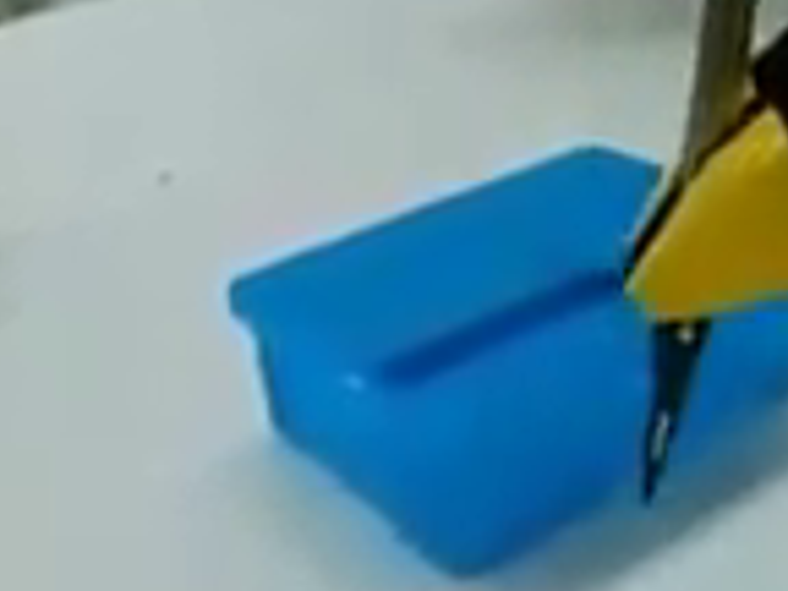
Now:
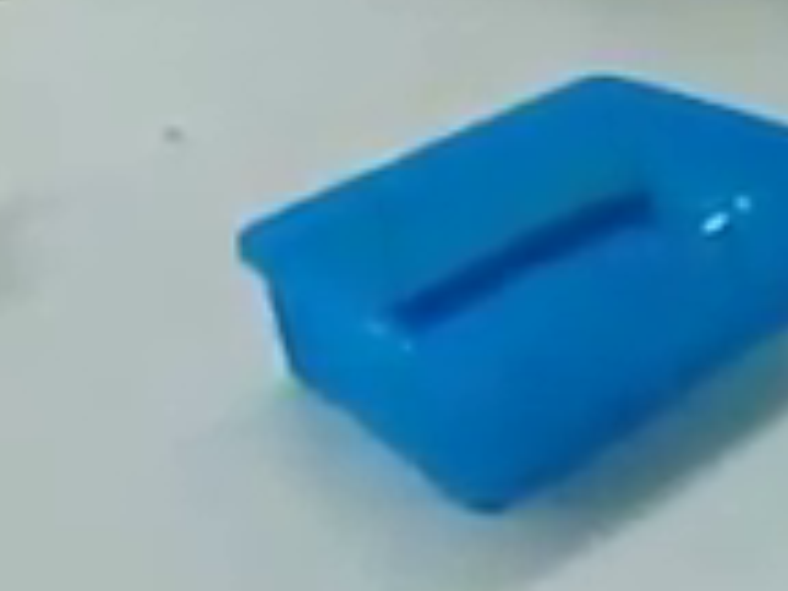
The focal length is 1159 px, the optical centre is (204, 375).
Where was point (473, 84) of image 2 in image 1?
[466, 147]
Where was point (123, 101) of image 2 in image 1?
[117, 140]
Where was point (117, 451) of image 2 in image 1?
[97, 491]
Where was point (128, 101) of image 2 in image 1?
[122, 141]
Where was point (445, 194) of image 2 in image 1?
[436, 256]
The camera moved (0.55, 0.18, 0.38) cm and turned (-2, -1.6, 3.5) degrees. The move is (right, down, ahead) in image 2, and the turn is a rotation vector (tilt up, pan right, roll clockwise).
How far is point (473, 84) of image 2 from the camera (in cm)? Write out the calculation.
In image 1: (466, 147)
Lens distortion: too large to triangulate
Estimated depth ≈ 57.3 cm
